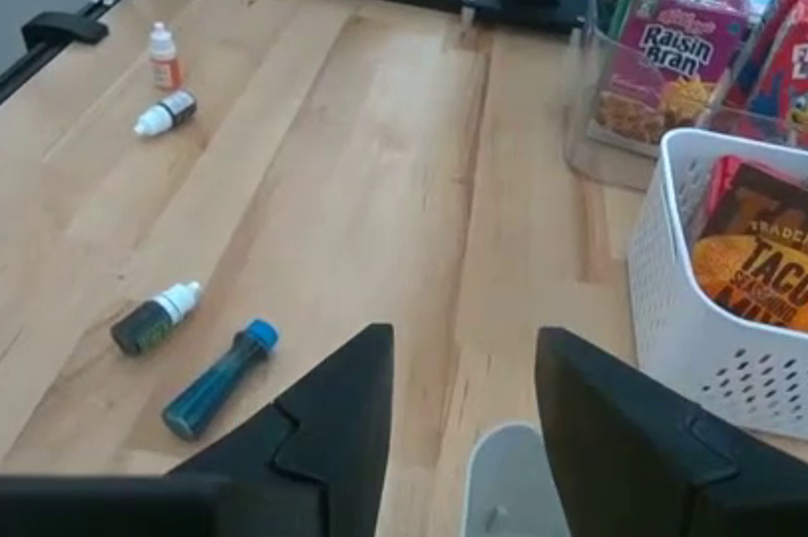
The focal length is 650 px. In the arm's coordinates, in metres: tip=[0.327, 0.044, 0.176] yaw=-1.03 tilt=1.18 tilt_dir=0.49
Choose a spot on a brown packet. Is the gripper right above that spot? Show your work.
Brown packet: at (795, 265)
Going straight down, the gripper lands: below the image
Offset right in the image ≈ 0.176 m
Offset up in the image ≈ 0.142 m
Image right, in the arm's axes = (cos(yaw), sin(yaw)) = (cos(-1.03), sin(-1.03)) = (0.515, -0.857)
Image up, in the arm's axes = (-sin(yaw), cos(yaw)) = (0.857, 0.515)
Move = offset right × image right + offset up × image up = 0.176 × (0.515, -0.857) + 0.142 × (0.857, 0.515) = (0.212, -0.078) m
Goal = tip + move = (0.327, 0.044) + (0.212, -0.078) = (0.539, -0.034) m
Distance to move = √(0.212² + (-0.078)²) = 0.226 m
Lined up (within 0.02 m)? 0.226 ≥ 0.02, so no
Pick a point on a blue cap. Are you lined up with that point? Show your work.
Blue cap: at (259, 331)
Going straight down, the gripper lands: below the image
Offset right in the image ≈ -0.068 m
Offset up in the image ≈ 0.134 m
Image right, in the arm's axes = (cos(yaw), sin(yaw)) = (cos(-1.03), sin(-1.03)) = (0.515, -0.857)
Image up, in the arm's axes = (-sin(yaw), cos(yaw)) = (0.857, 0.515)
Move = offset right × image right + offset up × image up = -0.068 × (0.515, -0.857) + 0.134 × (0.857, 0.515) = (0.080, 0.127) m
Goal = tip + move = (0.327, 0.044) + (0.080, 0.127) = (0.407, 0.171) m
Distance to move = √(0.080² + 0.127²) = 0.150 m
Lined up (within 0.02 m)? 0.150 ≥ 0.02, so no
